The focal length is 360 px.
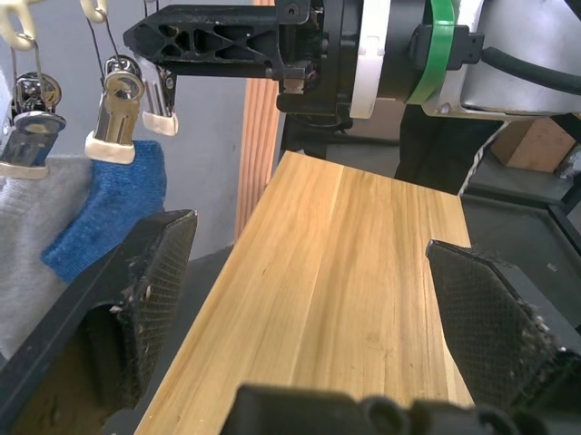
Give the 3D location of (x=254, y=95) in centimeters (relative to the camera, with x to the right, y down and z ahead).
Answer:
(-4.6, -15.0, 44.0)

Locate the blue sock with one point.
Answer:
[108, 207]

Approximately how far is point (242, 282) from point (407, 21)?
31.2 cm

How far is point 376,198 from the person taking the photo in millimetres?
510

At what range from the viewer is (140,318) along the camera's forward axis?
0.208ft

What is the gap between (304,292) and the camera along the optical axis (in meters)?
0.384

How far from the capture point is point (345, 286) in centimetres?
39.0

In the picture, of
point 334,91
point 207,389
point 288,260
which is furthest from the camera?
point 288,260

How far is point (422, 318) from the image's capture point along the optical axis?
1.162 ft

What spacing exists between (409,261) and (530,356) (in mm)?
367

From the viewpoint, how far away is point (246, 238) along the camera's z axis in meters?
0.443

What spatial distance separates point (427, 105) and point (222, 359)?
0.275 metres

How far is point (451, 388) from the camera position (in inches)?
11.81

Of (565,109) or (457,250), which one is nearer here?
(457,250)

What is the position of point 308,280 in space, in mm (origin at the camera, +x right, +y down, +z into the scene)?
(18, 72, 396)

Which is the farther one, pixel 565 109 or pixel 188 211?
pixel 565 109

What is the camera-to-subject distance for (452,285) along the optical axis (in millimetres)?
92

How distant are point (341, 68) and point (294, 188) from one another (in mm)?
392
